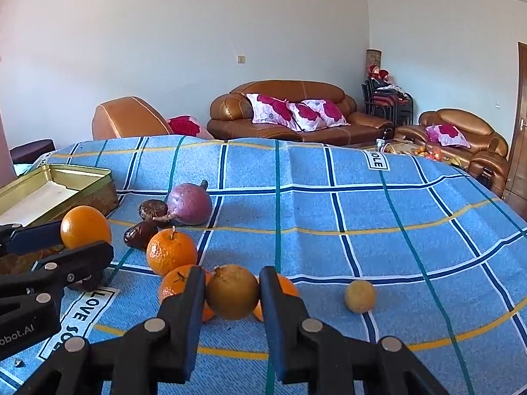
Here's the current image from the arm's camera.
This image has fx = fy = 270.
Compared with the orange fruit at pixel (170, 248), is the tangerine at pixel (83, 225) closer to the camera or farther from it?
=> closer
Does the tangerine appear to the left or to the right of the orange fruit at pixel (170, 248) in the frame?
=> left
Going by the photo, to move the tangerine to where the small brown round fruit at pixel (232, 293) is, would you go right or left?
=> right
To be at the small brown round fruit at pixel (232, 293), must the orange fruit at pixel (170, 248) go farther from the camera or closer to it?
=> closer
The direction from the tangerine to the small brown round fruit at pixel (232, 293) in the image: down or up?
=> down
